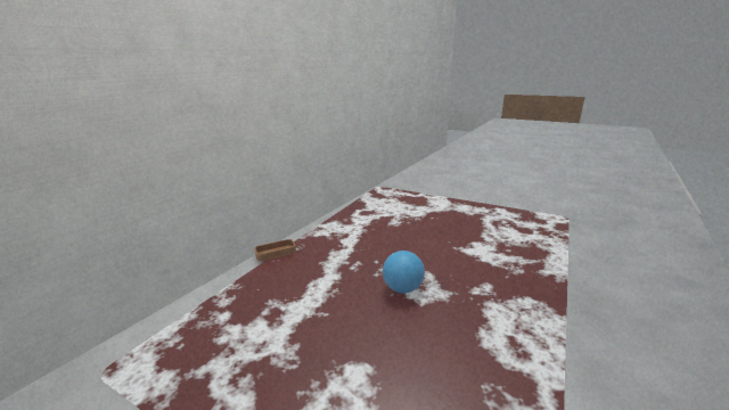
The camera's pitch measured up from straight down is 67 deg.
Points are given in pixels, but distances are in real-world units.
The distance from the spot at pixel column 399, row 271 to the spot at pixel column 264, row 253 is 232 millimeters.
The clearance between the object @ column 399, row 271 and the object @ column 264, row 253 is 171 millimeters.
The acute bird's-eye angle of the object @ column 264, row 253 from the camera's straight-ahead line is 65 deg.
